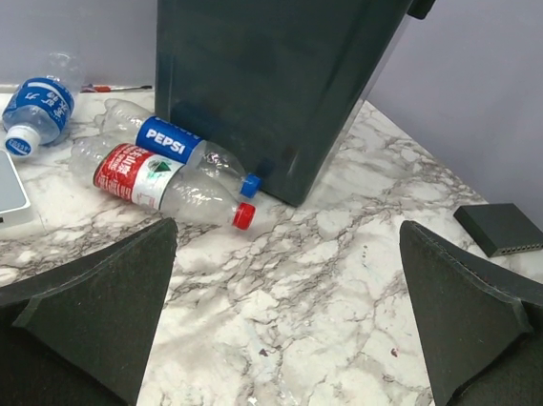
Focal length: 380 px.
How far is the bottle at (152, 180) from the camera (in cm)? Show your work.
True span ~ 22.9 cm
Endpoints: (72, 149), (251, 220)
Span in pixels = sqrt((251 - 72)**2 + (220 - 149)**2) = 193 px
Distance from the camera = focal length * true span / span in pixels = 380 * 22.9 / 193 = 45.1 cm
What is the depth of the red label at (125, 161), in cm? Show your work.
True span ~ 6.4 cm
Endpoints: (110, 192), (134, 144)
Span in pixels = sqrt((134 - 110)**2 + (192 - 144)**2) = 54 px
Distance from the camera = focal length * true span / span in pixels = 380 * 6.4 / 54 = 45.0 cm
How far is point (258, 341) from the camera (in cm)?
37.7
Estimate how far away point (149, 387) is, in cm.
31.4
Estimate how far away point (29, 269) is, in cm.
35.5
